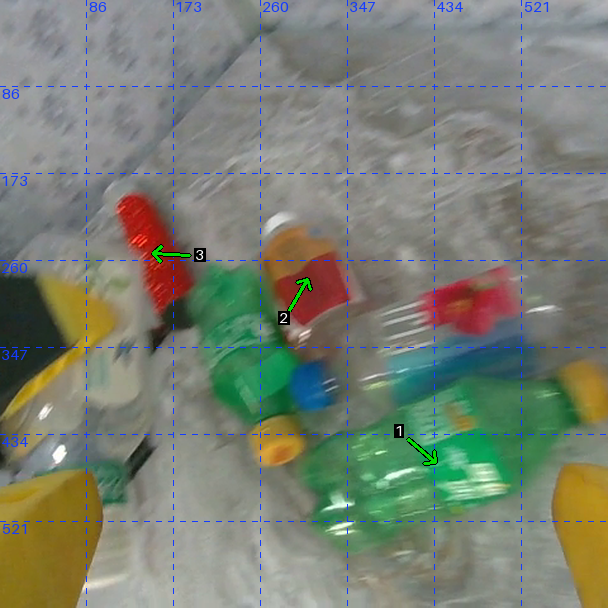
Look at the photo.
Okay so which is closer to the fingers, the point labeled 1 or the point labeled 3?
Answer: the point labeled 1
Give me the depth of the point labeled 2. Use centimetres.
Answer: around 32.5 centimeters
